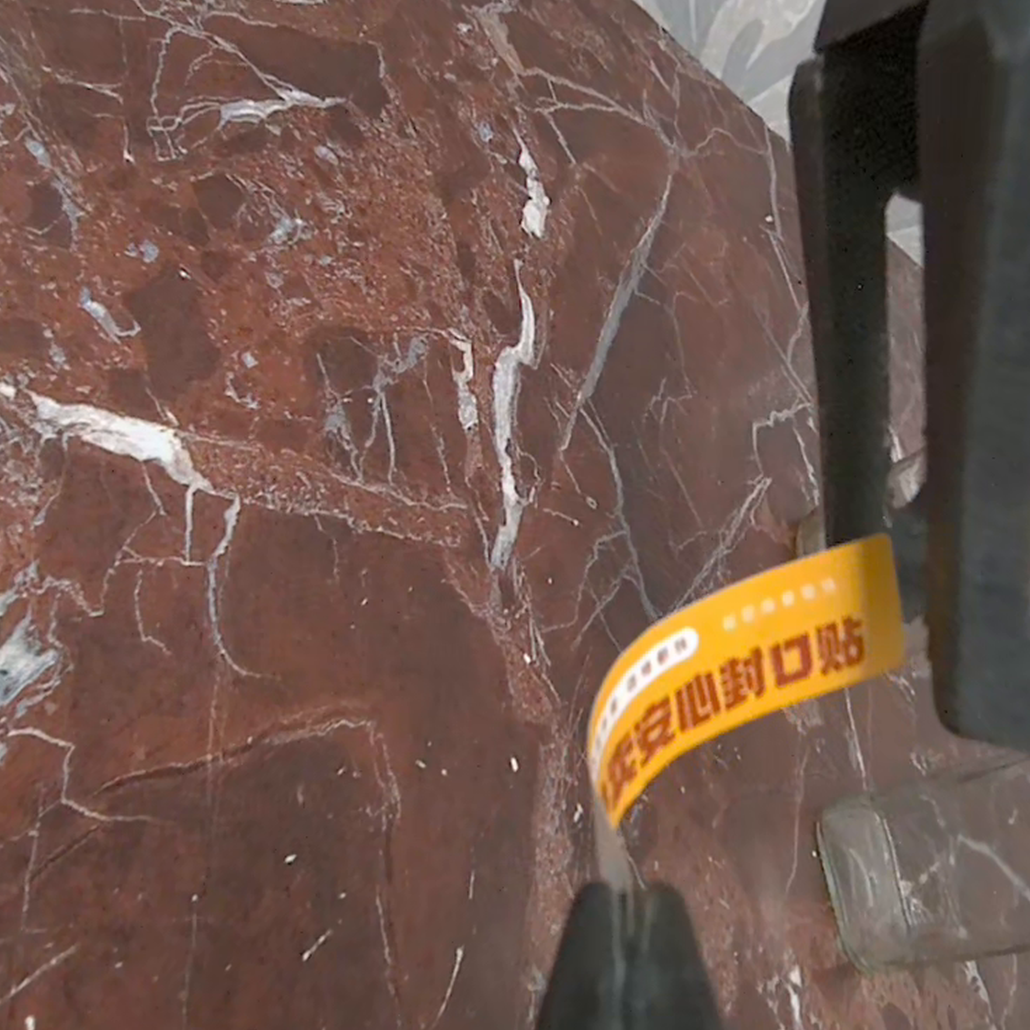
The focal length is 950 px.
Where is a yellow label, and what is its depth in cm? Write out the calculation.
Location: (796, 630)
Edge pixels: (588, 751), (895, 578)
Size in pixels = √((895 - 588)² + (751 - 578)²) = 352 px
Actual size ≈ 4.6 cm
Distance from the camera = focal length · actual size / size in pixels = 950 · 4.6 / 352 = 12.4 cm
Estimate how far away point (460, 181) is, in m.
0.38
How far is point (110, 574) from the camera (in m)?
0.22
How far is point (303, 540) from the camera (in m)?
0.26
